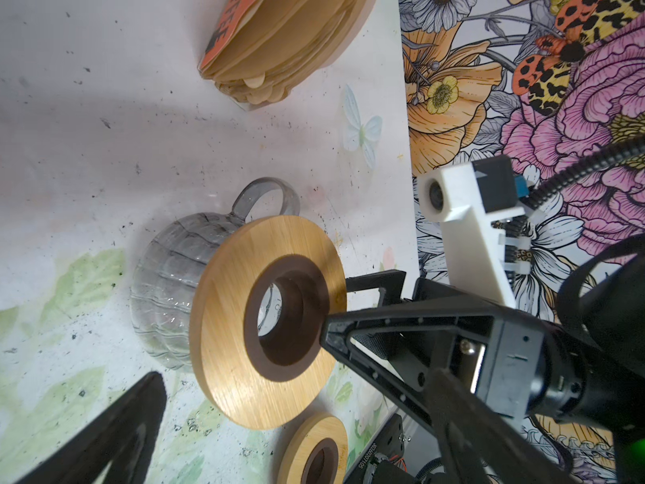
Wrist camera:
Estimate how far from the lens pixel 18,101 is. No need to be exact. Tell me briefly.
Its depth is about 13 cm.

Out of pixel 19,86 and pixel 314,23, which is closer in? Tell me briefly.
Pixel 19,86 is nearer.

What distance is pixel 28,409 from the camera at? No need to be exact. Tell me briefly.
That's 14 cm.

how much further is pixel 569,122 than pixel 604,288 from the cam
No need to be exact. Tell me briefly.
About 27 cm.

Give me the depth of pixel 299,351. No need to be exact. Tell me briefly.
Roughly 16 cm.

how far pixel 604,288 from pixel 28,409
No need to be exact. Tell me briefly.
~33 cm

